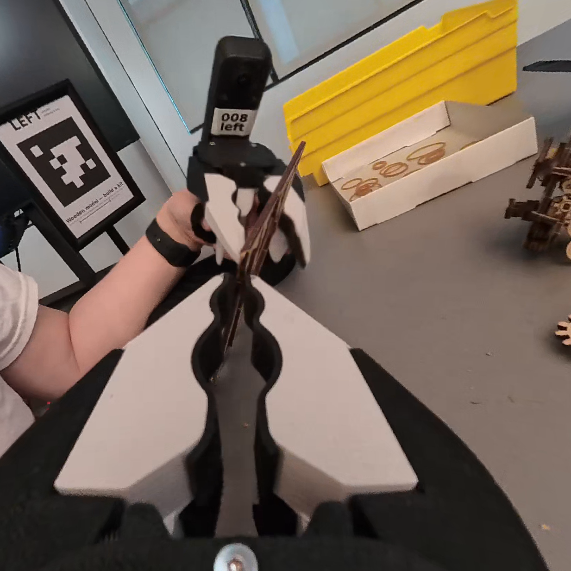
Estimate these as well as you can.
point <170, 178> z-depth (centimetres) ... 282.4
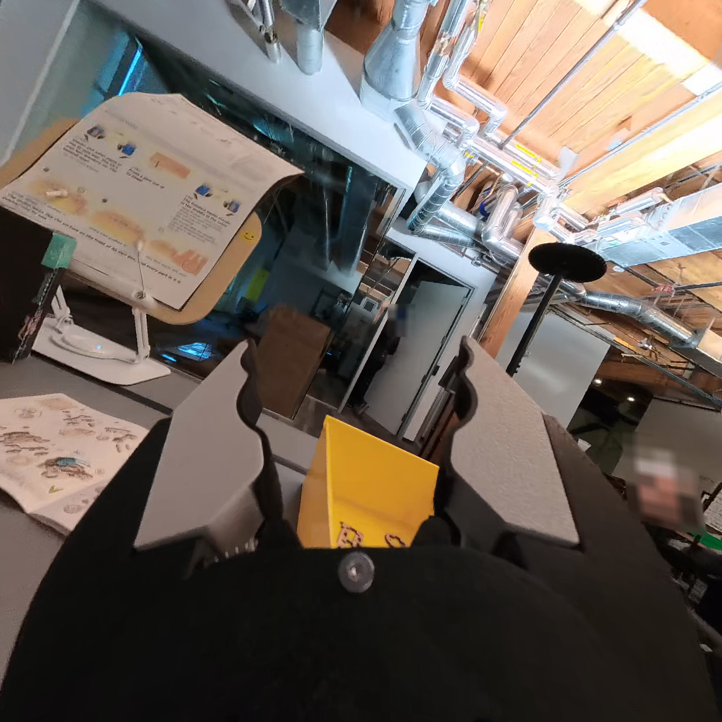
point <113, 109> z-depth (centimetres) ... 48.6
